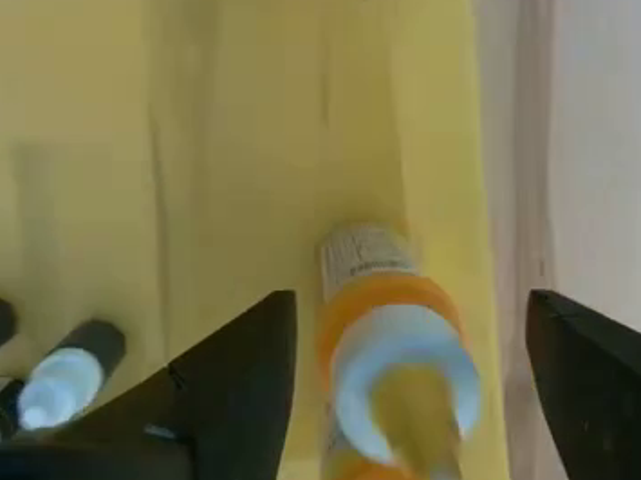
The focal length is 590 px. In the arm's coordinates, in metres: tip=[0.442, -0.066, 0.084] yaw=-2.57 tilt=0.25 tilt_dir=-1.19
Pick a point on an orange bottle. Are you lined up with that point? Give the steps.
Orange bottle: at (390, 374)
Spot straight below the gripper: (425, 321)
Error right in the image ≈ -0.007 m
Error up in the image ≈ -0.009 m
Image right, in the arm's axes = (cos(yaw), sin(yaw)) = (cos(-2.57), sin(-2.57)) = (-0.841, -0.541)
Image up, in the arm's axes = (-sin(yaw), cos(yaw)) = (0.541, -0.841)
Move = error right × image right + error up × image up = -0.007 × (-0.841, -0.541) + (-0.009) × (0.541, -0.841) = (0.001, 0.011) m
New position = tip + move = (0.442, -0.066) + (0.001, 0.011) = (0.443, -0.055) m
Distance to move = √(0.001² + 0.011²) = 0.011 m
Lined up (within 0.02 m)? 0.011 < 0.02, so yes
